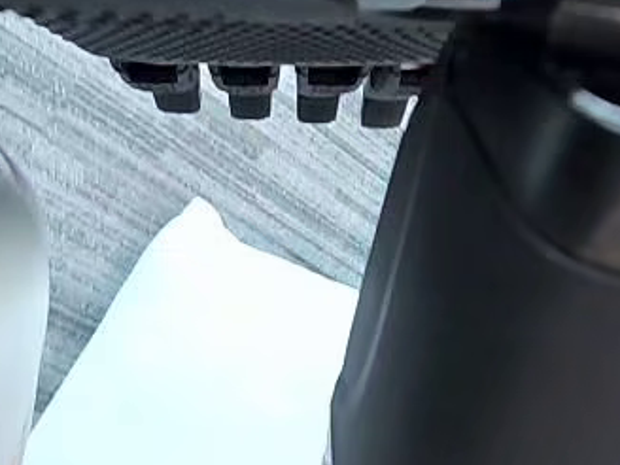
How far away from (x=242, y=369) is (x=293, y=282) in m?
0.075

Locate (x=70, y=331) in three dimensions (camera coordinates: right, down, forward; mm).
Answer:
(-237, 97, 559)

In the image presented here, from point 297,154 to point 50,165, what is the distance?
0.875 feet

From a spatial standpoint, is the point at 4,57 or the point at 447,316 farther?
the point at 4,57

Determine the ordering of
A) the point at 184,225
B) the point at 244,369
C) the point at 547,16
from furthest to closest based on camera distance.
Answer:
the point at 184,225
the point at 244,369
the point at 547,16

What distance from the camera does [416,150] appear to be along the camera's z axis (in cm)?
6.4

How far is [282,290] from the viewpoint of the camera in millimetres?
438

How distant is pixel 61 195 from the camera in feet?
1.786

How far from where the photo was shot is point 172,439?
16.12 inches

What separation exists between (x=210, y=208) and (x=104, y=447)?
9.23 inches

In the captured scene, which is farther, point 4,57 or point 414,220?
point 4,57

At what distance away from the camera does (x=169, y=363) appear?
1.467ft

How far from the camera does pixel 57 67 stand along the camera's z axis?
1.753ft

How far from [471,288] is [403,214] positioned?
0.013 meters

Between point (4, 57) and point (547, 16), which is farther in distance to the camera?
point (4, 57)

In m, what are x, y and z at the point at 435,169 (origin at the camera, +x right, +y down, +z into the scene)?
(0.013, -0.007, 0.059)

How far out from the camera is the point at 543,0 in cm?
4.8

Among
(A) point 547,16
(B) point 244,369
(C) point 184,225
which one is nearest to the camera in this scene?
(A) point 547,16

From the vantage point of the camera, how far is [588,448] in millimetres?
57

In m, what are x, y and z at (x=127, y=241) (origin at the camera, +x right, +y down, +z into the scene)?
(-0.189, 0.008, 0.576)

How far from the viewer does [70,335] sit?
55.9 centimetres

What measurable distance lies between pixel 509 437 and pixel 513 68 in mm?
36

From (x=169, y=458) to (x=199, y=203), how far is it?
268mm
